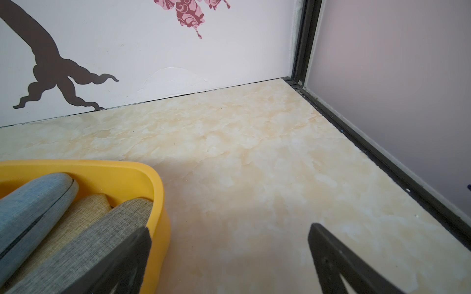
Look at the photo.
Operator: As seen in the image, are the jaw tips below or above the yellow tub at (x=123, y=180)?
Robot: below
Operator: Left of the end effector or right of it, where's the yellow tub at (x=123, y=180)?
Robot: left
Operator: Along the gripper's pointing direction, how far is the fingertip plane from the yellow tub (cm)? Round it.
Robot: 9 centimetres
